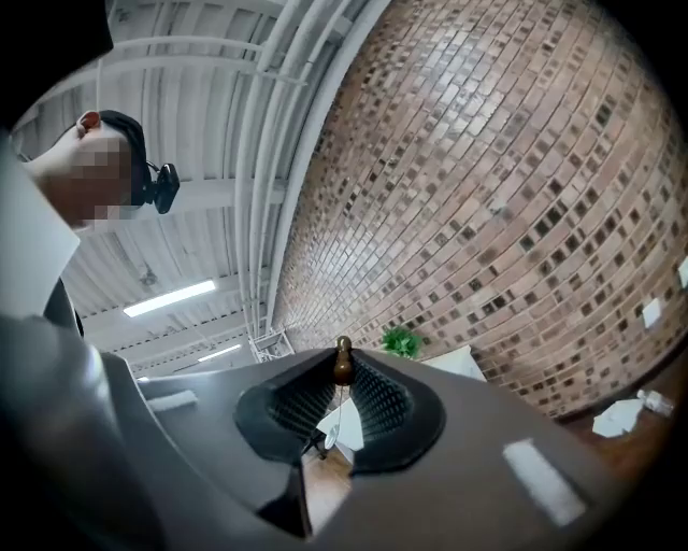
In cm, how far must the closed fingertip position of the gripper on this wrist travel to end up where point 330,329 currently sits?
153.8

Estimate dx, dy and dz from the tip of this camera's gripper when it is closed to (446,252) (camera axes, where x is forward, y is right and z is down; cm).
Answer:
(52.7, 44.8, -13.7)

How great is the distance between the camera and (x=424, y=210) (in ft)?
2.171

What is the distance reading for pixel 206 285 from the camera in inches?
61.66

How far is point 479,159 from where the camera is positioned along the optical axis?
0.431 m

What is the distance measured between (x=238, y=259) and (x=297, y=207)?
1.082m

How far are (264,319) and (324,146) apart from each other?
14.019 ft

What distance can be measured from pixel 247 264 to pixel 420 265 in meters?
2.284

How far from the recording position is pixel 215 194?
3.868 feet

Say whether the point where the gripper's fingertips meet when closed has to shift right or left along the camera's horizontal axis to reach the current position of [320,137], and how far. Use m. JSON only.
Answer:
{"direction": "left", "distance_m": 0.172}

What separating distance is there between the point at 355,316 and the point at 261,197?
4.467ft

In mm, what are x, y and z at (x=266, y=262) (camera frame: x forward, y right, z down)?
(2707, -1390, -172)

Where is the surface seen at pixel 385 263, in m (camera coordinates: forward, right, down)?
(0.893, 0.229, -0.048)

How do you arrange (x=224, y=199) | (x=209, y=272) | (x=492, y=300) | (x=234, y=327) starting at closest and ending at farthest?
(x=492, y=300)
(x=224, y=199)
(x=209, y=272)
(x=234, y=327)

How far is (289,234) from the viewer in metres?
1.728

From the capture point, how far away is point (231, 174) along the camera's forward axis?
1.373 metres

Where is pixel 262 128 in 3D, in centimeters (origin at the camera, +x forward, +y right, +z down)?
(113.2, -76.7, -134.4)

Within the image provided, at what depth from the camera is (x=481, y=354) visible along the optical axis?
57.9 centimetres

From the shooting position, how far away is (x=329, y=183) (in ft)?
3.524

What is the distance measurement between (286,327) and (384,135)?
298.4 cm

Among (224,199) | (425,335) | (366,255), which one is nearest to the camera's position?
(425,335)

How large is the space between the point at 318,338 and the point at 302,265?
2.857 ft

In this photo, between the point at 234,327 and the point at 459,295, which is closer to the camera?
the point at 459,295

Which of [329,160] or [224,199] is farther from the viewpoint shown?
[224,199]

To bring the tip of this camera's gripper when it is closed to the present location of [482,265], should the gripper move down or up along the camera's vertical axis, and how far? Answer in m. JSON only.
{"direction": "up", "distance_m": 0.079}

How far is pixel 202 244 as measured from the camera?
5.916ft

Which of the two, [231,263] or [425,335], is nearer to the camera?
[425,335]
